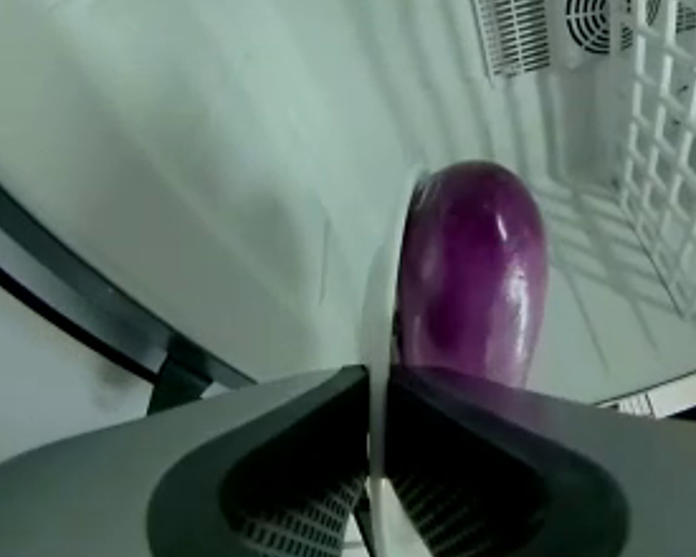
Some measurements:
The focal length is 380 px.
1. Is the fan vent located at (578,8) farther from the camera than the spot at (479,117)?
no
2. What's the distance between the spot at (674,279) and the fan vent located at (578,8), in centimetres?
22.2 cm
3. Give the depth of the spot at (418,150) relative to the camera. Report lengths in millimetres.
324 mm
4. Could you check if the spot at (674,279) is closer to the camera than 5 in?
no
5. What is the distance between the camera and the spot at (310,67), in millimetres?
256 mm
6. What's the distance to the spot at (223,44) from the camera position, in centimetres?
18.1 cm
